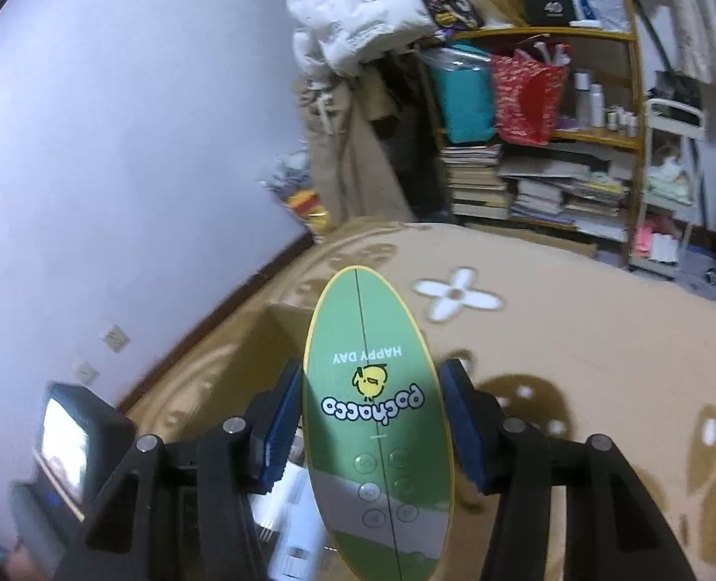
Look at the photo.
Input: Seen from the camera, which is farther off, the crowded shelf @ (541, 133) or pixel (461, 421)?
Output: The crowded shelf @ (541, 133).
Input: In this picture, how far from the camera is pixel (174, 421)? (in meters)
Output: Approximately 0.351 m.
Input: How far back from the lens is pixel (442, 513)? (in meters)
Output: Approximately 0.082 m.
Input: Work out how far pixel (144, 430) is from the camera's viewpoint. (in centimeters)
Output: Approximately 35.1 cm.
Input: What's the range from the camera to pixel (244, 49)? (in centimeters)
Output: Approximately 90.5 cm.
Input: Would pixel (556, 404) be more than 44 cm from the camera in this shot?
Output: Nope.
